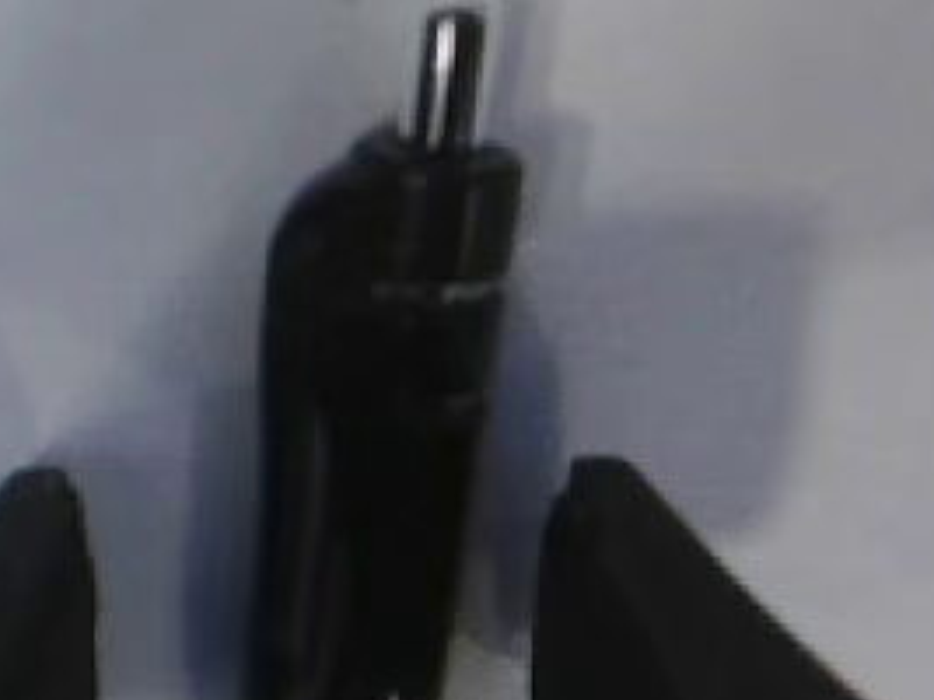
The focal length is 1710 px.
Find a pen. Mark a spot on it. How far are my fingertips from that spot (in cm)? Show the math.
Where the fingertips would meet: pixel (305, 513), depth ≈ 12.1 cm
Pen: pixel (379, 397), depth ≈ 11.0 cm
Ahead = object depth - fingertip depth = 11.0 - 12.1 = -1.1 cm
Right of the fingertips ≈ 0.5 cm
Down from the fingertips ≈ -1.0 cm
Distance = sqrt(ahead^2 + right^2 + down^2) = sqrt((-1.1)^2 + 0.5^2 + (-1.0)^2) = 1.6 cm
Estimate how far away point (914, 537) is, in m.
0.125
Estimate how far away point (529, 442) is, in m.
0.122
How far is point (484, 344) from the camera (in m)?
0.113
